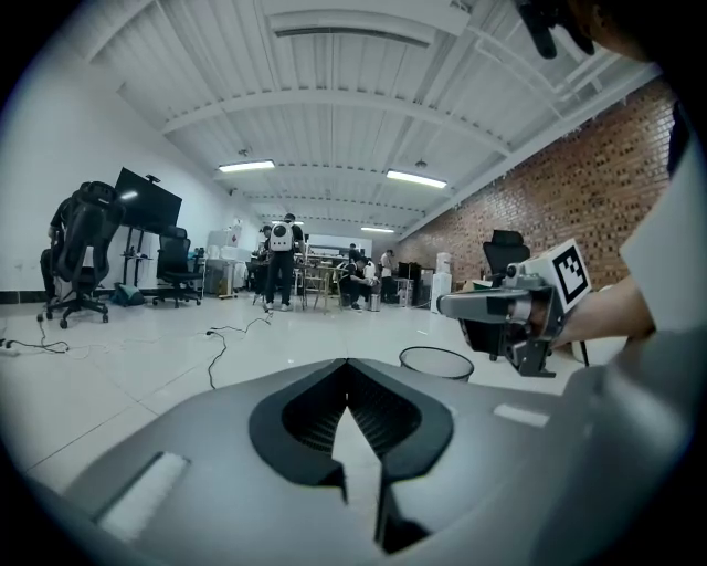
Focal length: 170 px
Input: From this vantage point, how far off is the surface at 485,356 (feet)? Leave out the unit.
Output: 3.3
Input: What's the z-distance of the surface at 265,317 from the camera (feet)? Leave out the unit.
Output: 6.2
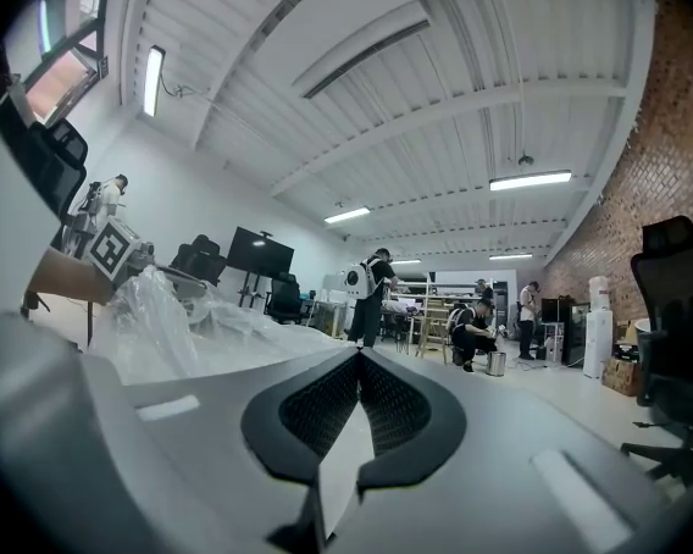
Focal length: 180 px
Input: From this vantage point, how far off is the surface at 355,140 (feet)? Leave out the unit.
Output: 7.0
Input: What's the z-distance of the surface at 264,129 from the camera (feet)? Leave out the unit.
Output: 7.2
